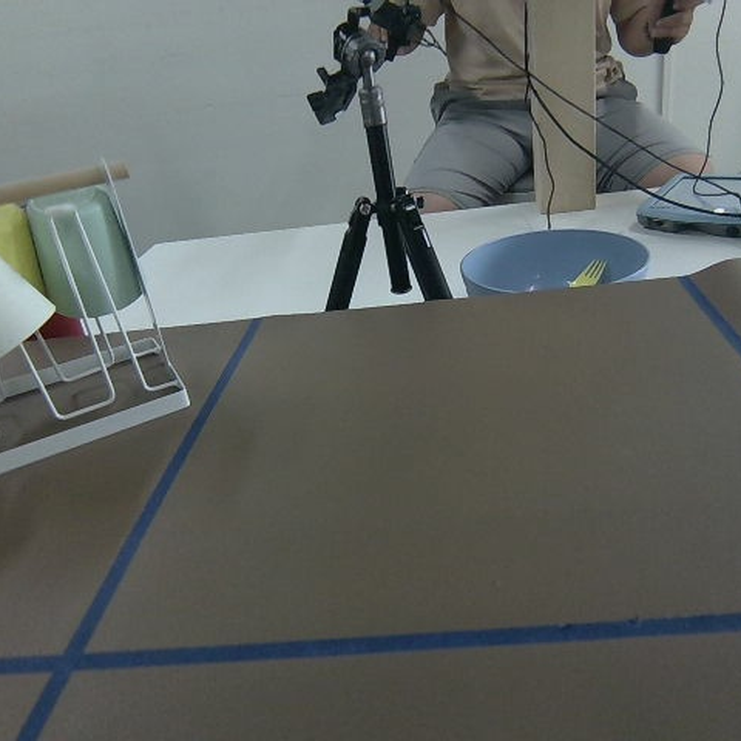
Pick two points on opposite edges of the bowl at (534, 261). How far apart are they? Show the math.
Real size ≈ 19.5 cm
Opposite edges: (460, 268), (646, 250)
Size in pixels = √((646 − 460)² + (268 − 250)²) = 187 px
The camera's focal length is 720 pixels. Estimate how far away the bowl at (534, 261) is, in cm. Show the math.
Depth = focal length × real size ÷ size in pixels = 720 × 19.5 ÷ 187 = 75.1 cm
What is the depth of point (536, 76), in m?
1.12
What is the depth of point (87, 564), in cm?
40.0
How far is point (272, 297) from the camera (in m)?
1.02
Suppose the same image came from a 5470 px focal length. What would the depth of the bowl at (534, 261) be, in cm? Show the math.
Depth = focal length × real size ÷ size in pixels = 5470 × 19.5 ÷ 187 = 570.4 cm
